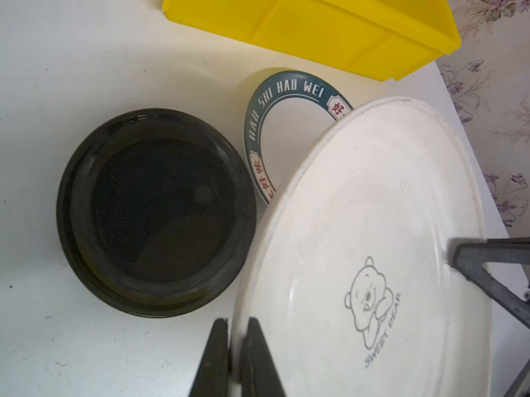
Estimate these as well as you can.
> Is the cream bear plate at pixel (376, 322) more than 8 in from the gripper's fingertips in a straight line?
no
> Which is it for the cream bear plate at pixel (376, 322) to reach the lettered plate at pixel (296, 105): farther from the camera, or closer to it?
farther
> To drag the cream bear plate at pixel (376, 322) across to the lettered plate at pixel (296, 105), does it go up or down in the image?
up
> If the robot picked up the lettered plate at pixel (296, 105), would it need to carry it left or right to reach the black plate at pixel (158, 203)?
left
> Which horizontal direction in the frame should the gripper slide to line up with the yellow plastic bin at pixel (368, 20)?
right
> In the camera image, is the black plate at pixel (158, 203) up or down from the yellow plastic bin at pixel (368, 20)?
down
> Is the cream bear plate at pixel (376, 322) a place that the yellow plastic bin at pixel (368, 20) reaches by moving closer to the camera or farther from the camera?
closer
